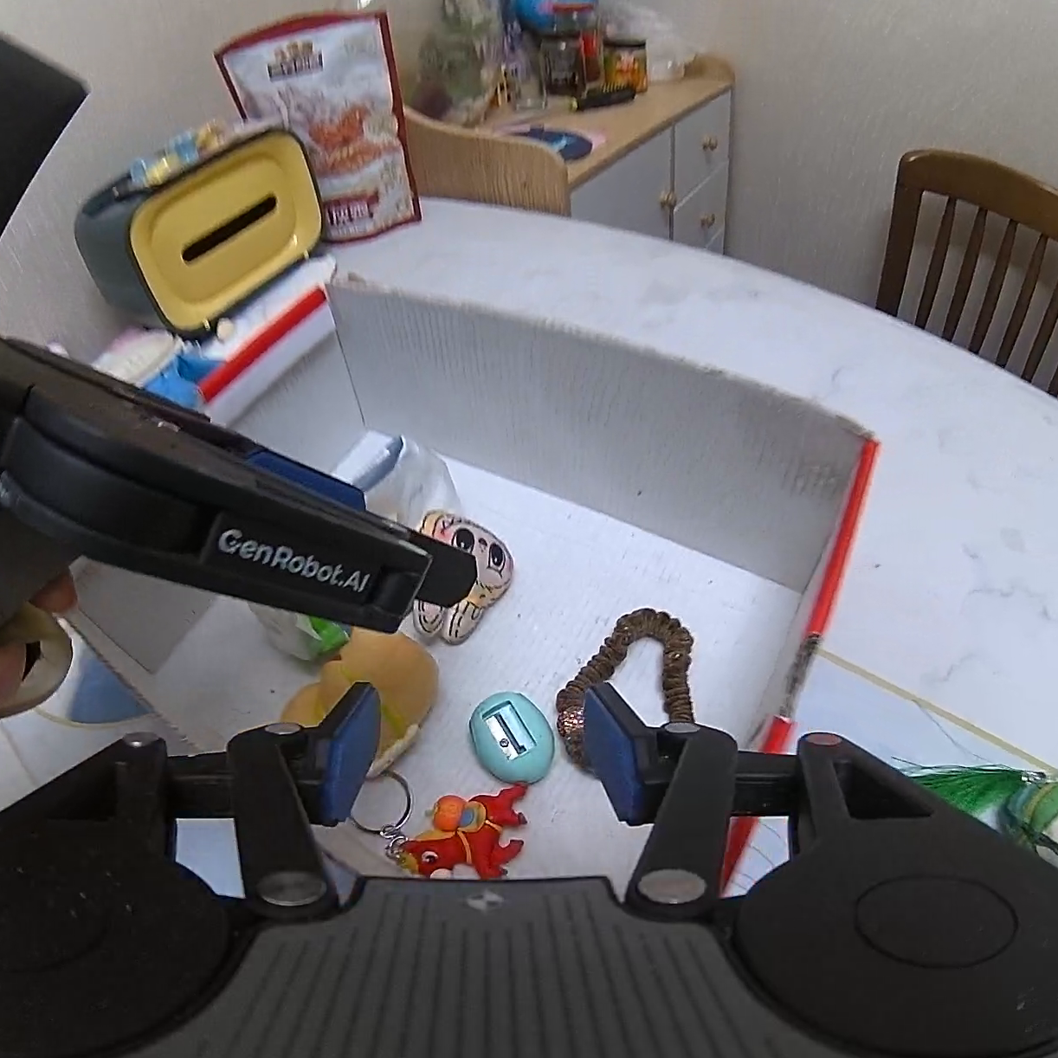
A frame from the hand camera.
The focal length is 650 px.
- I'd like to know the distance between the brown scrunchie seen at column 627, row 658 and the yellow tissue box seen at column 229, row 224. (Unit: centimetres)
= 44.8
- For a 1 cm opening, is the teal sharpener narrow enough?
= no
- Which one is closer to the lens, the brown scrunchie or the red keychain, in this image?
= red keychain
